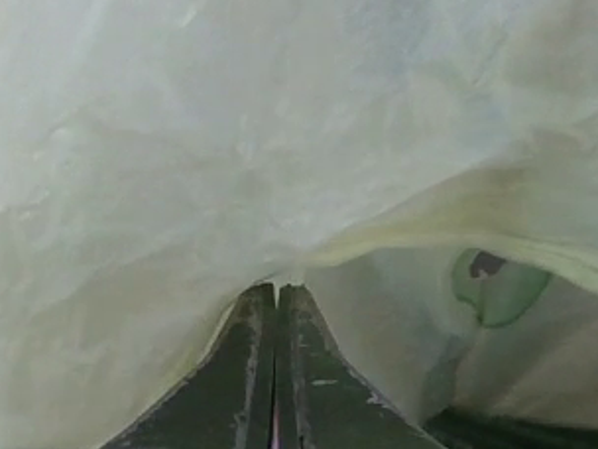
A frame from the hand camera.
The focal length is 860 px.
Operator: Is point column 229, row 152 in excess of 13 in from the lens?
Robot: No
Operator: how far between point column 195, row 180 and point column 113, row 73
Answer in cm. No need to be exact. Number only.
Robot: 3
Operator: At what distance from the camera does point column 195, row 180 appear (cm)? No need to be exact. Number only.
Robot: 17
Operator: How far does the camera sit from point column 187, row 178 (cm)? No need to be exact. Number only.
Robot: 17
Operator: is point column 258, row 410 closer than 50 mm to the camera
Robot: No
